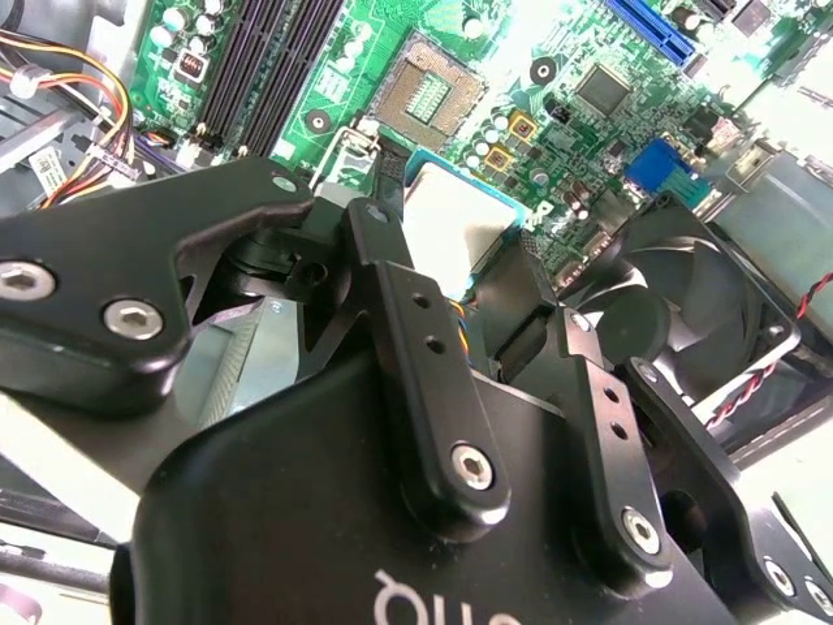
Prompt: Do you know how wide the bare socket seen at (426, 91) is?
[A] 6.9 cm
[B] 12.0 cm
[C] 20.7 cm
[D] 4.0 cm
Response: D

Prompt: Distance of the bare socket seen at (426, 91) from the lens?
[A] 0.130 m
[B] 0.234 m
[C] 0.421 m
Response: B

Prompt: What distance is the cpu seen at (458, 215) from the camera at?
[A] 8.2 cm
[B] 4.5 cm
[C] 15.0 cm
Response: C

